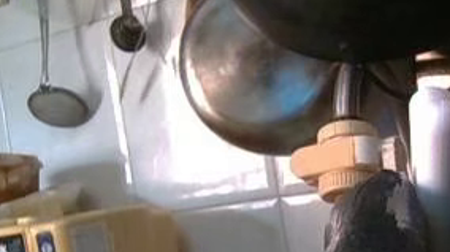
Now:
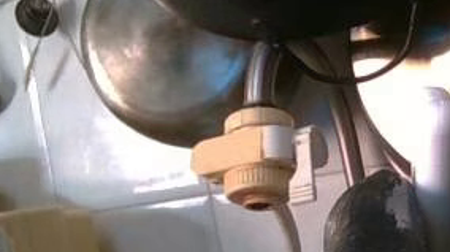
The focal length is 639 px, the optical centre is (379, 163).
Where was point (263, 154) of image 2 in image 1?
[355, 160]
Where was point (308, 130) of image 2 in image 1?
[392, 140]
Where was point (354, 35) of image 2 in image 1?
[419, 56]
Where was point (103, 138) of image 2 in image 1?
[181, 146]
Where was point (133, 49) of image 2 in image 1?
[227, 67]
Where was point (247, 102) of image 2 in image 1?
[337, 115]
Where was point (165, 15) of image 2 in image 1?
[256, 38]
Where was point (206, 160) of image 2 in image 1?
[305, 165]
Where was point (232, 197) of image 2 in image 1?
[325, 196]
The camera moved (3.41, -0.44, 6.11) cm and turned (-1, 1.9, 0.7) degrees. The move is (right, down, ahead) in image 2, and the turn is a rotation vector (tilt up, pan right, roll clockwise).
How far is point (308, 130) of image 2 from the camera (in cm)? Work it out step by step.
Match in image 1: (392, 140)
Lens distortion: small
With the camera's turn undone = (392, 140) rotated by (1, -1.9, -0.7) degrees = (370, 129)
Shift in x = 370 - 308 = 62 px
Pixels from centre = 370 - 379 = -9 px
Depth = (focal length * move right - pixels from centre * move ahead) / shift = (639 * 3.41 - (-9) * 6.11) / 62 = (2178.99 - (-54.99)) / 62 = 2233.98 / 62 = 36.0 cm
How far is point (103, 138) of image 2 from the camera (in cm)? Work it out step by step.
Match in image 1: (181, 146)
Lens distortion: small
With the camera's turn undone = (181, 146) rotated by (1, -1.9, -0.7) degrees = (157, 137)
Shift in x = 157 - 103 = 54 px
Pixels from centre = 157 - 379 = -222 px
Depth = (focal length * move right - pixels from centre * move ahead) / shift = (639 * 3.41 - (-222) * 6.11) / 54 = (2178.99 - (-1356.42)) / 54 = 3535.41 / 54 = 65.5 cm
